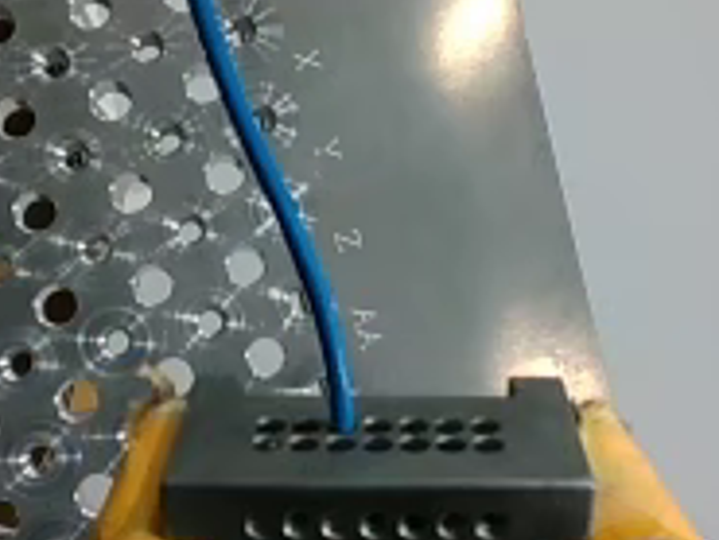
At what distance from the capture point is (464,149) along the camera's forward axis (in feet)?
0.842

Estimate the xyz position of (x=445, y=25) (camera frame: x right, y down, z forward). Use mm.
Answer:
(19, -54, 259)

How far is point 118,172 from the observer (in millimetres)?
246

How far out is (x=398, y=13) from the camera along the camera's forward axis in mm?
258

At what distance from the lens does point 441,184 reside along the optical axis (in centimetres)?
25.5

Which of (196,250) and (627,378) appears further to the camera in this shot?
(627,378)

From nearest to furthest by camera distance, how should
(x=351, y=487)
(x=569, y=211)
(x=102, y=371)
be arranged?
(x=351, y=487) → (x=102, y=371) → (x=569, y=211)

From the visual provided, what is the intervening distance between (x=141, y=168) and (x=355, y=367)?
0.202 ft

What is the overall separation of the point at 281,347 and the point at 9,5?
91 millimetres

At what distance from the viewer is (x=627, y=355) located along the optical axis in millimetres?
271

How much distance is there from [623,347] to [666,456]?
27 millimetres

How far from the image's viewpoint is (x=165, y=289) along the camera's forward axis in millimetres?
245

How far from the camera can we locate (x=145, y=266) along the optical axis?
24.5cm

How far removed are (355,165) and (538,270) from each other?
0.046 meters

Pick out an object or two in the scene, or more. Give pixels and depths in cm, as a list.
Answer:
- black connector (378,472): 10.9 cm

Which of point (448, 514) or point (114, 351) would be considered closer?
point (448, 514)

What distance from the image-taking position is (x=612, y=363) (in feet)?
0.888

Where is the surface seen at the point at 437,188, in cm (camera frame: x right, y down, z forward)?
(1.7, -1.8, 25.5)
